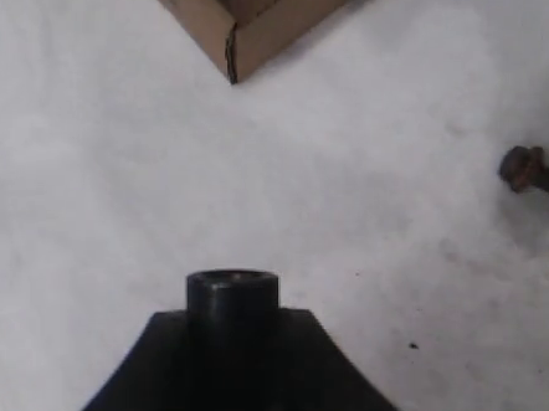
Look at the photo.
What's the 3D distance the spot at column 337, row 88 to the spot at column 272, row 322?
about 18.5 centimeters
The short black sleeve seen at column 234, row 292 from the worktop seen at column 14, row 162, distance?
about 19.4 centimeters
the spot at column 205, row 77 further than 40 centimeters from cam
(yes/no)
no
Work out how far the worktop seen at column 14, row 162 is from the camera's viewpoint.
about 26.2 centimeters
How far away does the short black sleeve seen at column 234, row 292 sit from the point where this was shot?
about 10.4 centimeters
What depth does the camera see the spot at column 358, row 353 at?
about 25.5 centimeters
